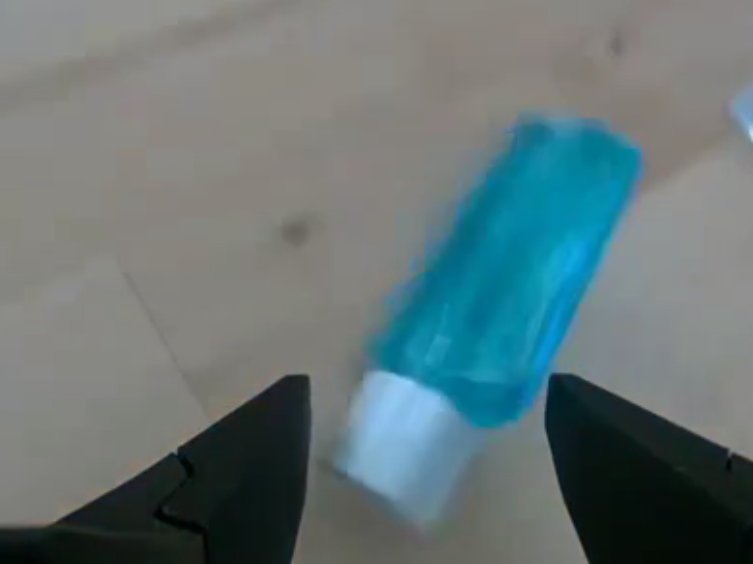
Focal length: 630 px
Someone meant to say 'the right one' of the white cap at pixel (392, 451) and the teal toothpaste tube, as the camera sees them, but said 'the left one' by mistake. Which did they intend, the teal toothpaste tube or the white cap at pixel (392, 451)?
the teal toothpaste tube
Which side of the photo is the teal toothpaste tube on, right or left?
right
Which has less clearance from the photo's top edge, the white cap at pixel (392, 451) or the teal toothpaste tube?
the teal toothpaste tube
